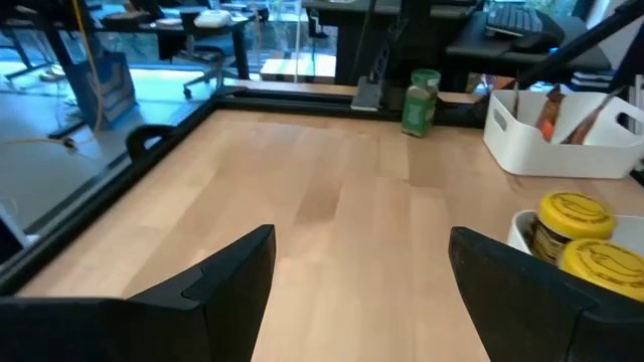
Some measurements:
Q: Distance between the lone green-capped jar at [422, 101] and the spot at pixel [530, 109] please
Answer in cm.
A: My estimate is 17.4 cm.
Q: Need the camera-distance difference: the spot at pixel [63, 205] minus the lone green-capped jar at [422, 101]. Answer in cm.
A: It's 125.4 cm deeper.
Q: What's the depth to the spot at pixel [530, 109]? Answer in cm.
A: Somewhere near 52.3 cm.
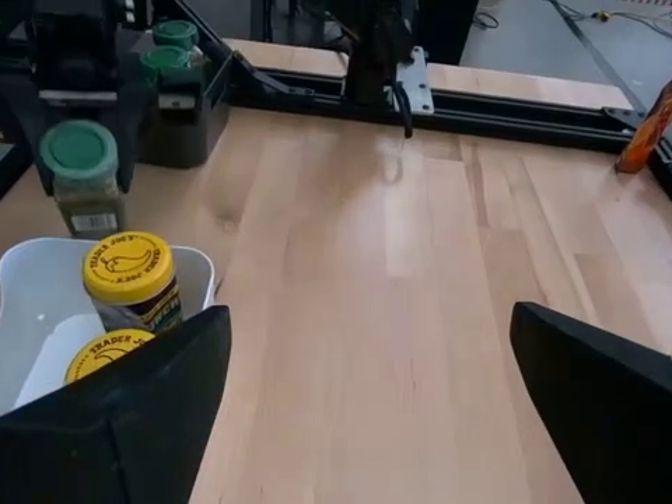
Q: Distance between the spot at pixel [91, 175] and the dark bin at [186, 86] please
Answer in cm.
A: My estimate is 14.2 cm.
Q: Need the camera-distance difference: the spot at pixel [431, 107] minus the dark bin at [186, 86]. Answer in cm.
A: It's 18.3 cm deeper.
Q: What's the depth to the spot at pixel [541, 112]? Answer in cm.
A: Somewhere near 61.7 cm.
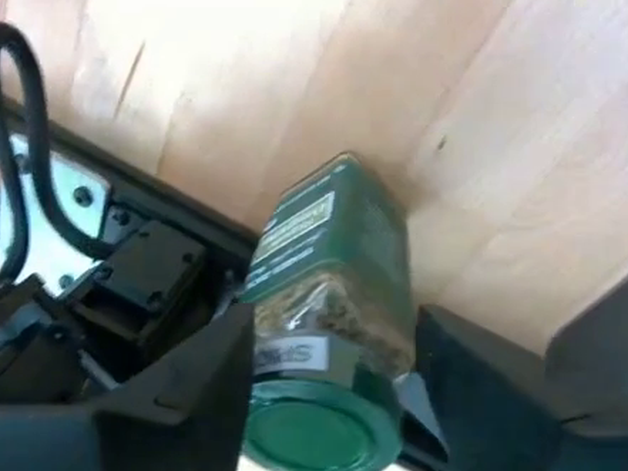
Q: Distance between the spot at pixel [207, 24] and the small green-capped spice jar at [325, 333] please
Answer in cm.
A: My estimate is 13.1 cm.
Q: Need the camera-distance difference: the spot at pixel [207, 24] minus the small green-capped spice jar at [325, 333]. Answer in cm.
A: It's 6.4 cm deeper.
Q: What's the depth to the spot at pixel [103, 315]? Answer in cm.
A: Somewhere near 15.2 cm.
